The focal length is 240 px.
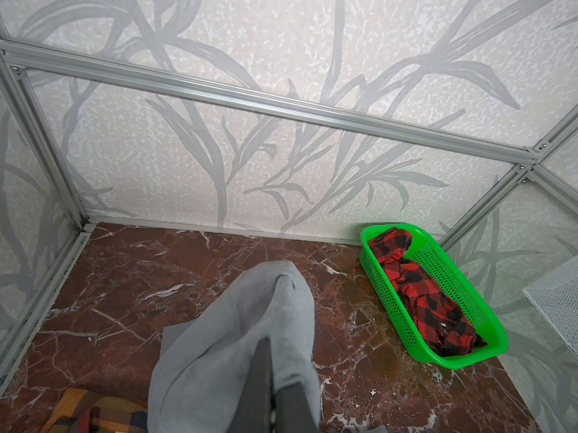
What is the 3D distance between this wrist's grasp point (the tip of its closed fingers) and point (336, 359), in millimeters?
562

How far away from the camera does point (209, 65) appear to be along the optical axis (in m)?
0.467

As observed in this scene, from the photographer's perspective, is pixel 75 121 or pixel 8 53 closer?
pixel 8 53

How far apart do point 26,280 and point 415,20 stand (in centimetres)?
95.7

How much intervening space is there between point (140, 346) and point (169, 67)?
528 mm

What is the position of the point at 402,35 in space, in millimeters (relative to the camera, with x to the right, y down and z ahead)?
(215, -325, 478)

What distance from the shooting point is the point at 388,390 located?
563 mm

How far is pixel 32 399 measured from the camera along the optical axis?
0.392 meters

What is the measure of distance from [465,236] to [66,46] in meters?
1.167

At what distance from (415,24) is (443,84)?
147 millimetres

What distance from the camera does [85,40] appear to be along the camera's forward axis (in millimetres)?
412

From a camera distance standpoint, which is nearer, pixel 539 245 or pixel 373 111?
pixel 373 111

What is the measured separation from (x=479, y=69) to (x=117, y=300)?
0.922 m

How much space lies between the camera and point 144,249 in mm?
629

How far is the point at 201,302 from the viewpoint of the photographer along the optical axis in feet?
1.896

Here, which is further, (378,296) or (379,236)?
(379,236)

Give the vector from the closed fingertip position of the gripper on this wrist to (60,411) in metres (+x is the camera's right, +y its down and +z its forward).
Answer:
(-0.368, 0.248, 0.283)

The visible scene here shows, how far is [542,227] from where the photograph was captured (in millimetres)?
686

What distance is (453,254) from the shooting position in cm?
91.9

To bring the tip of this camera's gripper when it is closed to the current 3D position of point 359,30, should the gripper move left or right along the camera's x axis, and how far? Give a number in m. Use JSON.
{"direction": "right", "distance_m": 0.137}

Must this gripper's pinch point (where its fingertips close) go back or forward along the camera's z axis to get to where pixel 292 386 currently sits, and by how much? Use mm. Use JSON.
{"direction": "back", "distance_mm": 25}

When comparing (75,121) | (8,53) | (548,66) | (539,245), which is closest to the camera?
(8,53)

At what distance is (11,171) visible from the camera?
45.3 cm

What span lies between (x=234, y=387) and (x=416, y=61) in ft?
2.032

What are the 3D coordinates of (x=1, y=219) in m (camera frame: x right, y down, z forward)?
(-0.564, 0.005, 0.442)

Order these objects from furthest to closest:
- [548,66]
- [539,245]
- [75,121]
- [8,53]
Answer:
[539,245] → [548,66] → [75,121] → [8,53]

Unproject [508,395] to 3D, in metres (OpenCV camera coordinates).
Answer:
(0.538, 0.413, 0.632)
